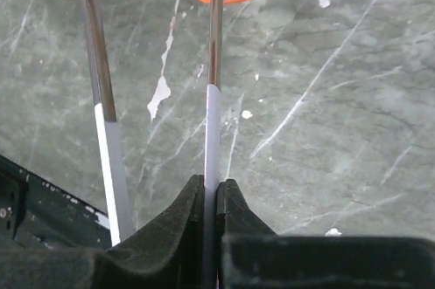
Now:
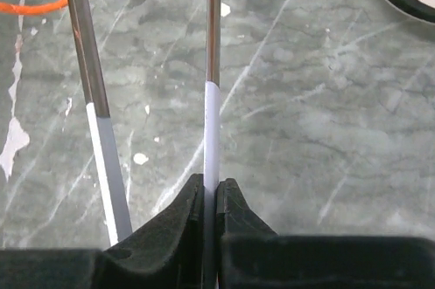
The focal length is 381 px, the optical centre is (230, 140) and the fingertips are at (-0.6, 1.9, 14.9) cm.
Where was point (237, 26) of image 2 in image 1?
[334, 16]
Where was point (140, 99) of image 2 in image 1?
[252, 68]
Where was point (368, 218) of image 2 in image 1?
[426, 184]
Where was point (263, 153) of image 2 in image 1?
[342, 119]
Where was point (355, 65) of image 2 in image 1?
[430, 52]
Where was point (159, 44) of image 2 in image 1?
[272, 28]
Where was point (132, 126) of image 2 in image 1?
[244, 88]
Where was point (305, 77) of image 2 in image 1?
[385, 59]
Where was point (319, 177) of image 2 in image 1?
[387, 144]
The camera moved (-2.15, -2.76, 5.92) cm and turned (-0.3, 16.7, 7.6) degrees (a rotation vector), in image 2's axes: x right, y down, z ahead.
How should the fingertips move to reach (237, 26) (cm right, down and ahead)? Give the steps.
Same point in image 1: (334, 16)
Lens distortion: small
Without the rotation = (334, 16) rotated by (0.3, -16.7, -7.6) degrees = (204, 12)
Shift in x = 204 - 237 = -33 px
Pixels from centre = 204 - 230 = -26 px
Depth = (focal length * move right - pixels from centre * move ahead) / shift = (381 * (-2.15) - (-26) * 5.92) / (-33) = (-819.15 - (-153.92)) / (-33) = -665.23 / (-33) = 20.2 cm
Right of the camera = (x - centre x) * depth / focal length = (237 - 230) * 20.2 / 381 = 0.4 cm
Down from the camera = (y - centre y) * depth / focal length = (26 - 140) * 20.2 / 381 = -6.0 cm
Offset = (right, down, depth) - fingertips = (0.4, -6.0, 20.2) - (-0.6, 1.9, 14.9) = (1.0, -7.9, 5.3) cm
Between the fingers? no
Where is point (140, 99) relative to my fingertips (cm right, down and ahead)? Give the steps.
Same point in image 1: (252, 68)
Lens distortion: small
Without the rotation = (252, 68) rotated by (0.3, -16.7, -7.6) degrees = (129, 69)
Shift in y = 69 - 99 = -30 px
Pixels from centre = 69 - 140 = -71 px
Depth = (focal length * move down - pixels from centre * move ahead) / shift = (381 * (-2.76) - (-71) * 5.92) / (-30) = (-1051.56 - (-420.32)) / (-30) = -631.24 / (-30) = 21.0 cm
Right of the camera = (x - centre x) * depth / focal length = (140 - 230) * 21.0 / 381 = -5.0 cm
Down from the camera = (y - centre y) * depth / focal length = (99 - 140) * 21.0 / 381 = -2.3 cm
Offset = (right, down, depth) - fingertips = (-5.0, -2.3, 21.0) - (-0.6, 1.9, 14.9) = (-4.4, -4.2, 6.1) cm
Between the fingers? no
